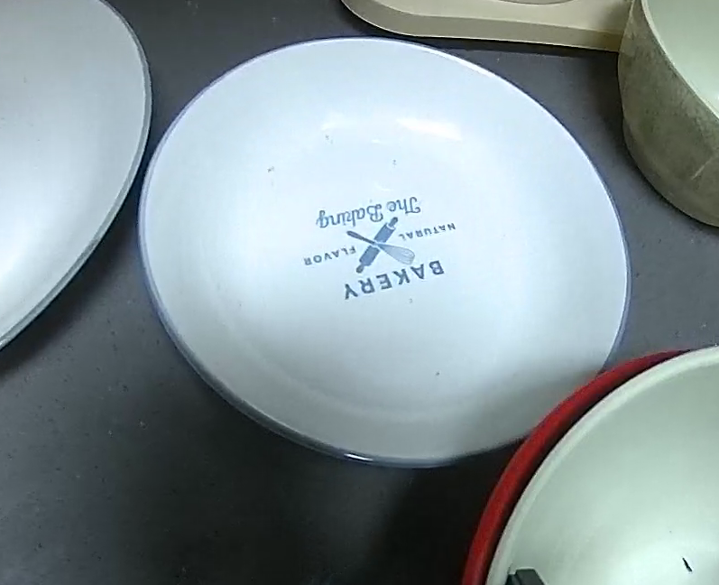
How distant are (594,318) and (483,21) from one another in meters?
0.157

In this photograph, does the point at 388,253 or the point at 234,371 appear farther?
the point at 388,253

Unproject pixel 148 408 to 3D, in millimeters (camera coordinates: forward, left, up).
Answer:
(222, 72, -37)

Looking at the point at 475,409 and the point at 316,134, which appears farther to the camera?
the point at 316,134

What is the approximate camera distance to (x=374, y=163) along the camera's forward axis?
27.2 cm

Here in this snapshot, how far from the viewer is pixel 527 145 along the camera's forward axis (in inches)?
10.69

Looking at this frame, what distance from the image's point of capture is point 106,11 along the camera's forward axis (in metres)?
0.250

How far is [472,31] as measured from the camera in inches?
12.27

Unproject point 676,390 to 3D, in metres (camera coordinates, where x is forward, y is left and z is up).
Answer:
(0.163, -0.082, -0.023)

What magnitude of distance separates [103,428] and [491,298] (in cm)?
14.7

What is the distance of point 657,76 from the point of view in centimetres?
25.5

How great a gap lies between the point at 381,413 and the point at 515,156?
123 mm

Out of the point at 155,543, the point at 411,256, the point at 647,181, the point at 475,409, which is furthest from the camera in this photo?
the point at 647,181

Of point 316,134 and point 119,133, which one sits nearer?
point 119,133

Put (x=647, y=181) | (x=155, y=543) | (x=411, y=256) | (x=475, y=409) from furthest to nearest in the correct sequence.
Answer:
(x=647, y=181)
(x=411, y=256)
(x=475, y=409)
(x=155, y=543)

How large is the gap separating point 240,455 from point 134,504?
3.9cm

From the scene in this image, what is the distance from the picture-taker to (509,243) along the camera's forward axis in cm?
26.7

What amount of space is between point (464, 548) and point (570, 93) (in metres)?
0.231

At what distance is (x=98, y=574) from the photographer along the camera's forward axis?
7.61 inches

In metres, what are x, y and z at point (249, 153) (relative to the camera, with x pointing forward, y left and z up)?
(0.252, 0.041, 0.053)

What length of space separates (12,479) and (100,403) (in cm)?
4.0

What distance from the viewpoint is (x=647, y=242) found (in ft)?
0.976

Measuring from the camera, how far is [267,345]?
22.6 cm
